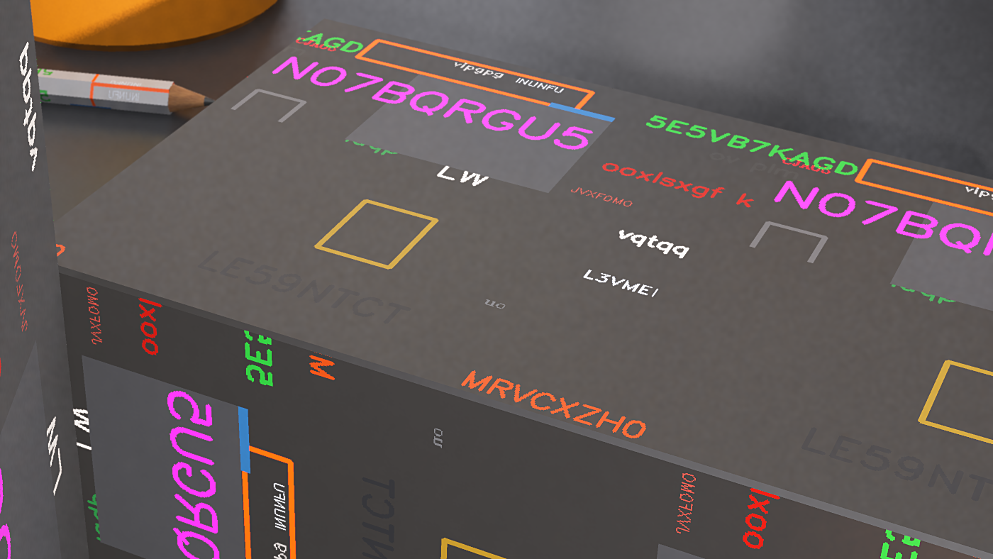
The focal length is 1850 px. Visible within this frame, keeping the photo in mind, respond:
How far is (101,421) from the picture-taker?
1.066 ft

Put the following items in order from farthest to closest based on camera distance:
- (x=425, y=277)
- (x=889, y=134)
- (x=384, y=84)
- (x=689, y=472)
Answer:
(x=889, y=134)
(x=384, y=84)
(x=425, y=277)
(x=689, y=472)

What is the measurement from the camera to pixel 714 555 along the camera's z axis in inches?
11.01

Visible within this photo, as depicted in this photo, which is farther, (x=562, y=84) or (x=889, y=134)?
(x=889, y=134)

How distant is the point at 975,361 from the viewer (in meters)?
0.298

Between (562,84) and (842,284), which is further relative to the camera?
(562,84)

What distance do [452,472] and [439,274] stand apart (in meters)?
0.037

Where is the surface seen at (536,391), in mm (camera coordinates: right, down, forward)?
(6, 17, 287)

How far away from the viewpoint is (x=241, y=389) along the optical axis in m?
0.306

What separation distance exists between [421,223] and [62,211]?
190 millimetres

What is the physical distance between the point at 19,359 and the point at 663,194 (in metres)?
0.121

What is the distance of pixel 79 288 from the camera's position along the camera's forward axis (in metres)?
0.311

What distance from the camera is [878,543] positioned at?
10.46 inches

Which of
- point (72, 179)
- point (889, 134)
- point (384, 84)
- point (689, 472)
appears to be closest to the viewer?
point (689, 472)

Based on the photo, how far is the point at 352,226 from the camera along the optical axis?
0.326m

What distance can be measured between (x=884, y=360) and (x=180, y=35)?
0.325 m

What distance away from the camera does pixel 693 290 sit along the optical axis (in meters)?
0.313

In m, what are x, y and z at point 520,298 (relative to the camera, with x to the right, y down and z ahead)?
(0.004, 0.003, 0.309)

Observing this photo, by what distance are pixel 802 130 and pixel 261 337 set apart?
280 millimetres

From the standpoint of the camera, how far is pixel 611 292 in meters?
0.311

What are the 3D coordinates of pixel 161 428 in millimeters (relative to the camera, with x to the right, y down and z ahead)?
(-58, 26, 319)

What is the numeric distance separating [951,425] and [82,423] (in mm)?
149
